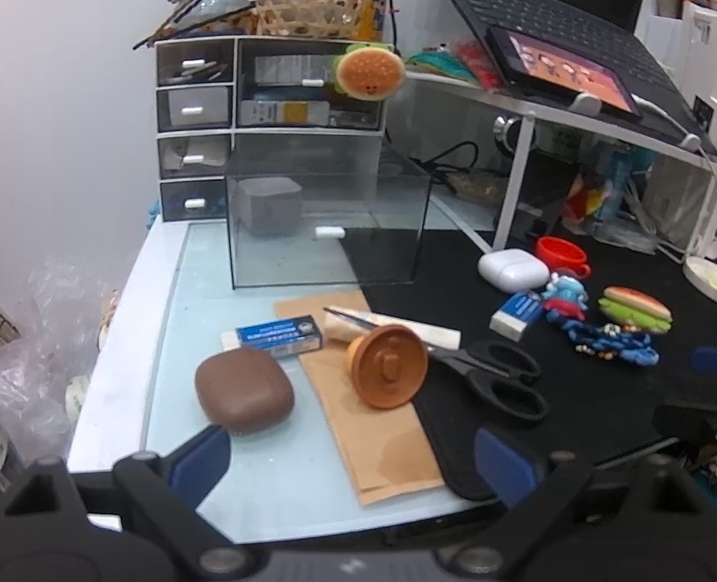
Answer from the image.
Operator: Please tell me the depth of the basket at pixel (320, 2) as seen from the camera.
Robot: Looks like 32.5 cm.
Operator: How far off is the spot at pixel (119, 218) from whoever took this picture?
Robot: Its depth is about 54.0 cm.
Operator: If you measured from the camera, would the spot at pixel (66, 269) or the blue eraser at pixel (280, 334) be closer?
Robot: The closer one is the blue eraser at pixel (280, 334).
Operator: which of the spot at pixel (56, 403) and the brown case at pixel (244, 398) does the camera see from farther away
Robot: The farther one is the spot at pixel (56, 403).
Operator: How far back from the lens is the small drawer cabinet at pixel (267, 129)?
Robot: The small drawer cabinet at pixel (267, 129) sits about 39.1 cm away.
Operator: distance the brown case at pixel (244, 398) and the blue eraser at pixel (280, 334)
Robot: Estimated: 6.7 cm.
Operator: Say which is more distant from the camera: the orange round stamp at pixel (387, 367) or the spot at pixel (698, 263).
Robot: Probably the spot at pixel (698, 263).
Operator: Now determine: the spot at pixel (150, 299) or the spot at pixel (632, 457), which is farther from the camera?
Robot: The spot at pixel (150, 299) lies farther out.
